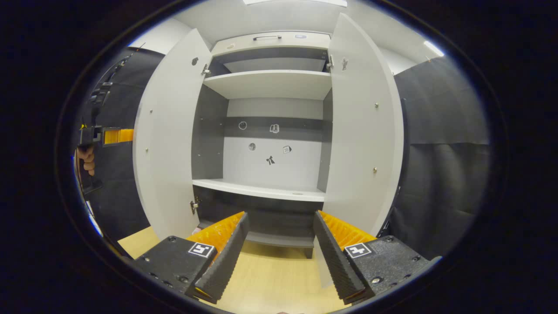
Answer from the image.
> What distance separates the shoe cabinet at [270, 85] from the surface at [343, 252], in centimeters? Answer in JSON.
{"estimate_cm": 52.1}
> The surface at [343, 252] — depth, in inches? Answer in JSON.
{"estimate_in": 2.6}
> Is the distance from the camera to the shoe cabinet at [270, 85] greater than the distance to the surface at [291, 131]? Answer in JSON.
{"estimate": false}
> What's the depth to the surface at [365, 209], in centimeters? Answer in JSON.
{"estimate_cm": 14.5}
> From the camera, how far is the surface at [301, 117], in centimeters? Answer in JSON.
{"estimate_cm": 56.9}
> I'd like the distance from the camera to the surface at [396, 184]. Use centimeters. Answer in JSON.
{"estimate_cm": 10.1}
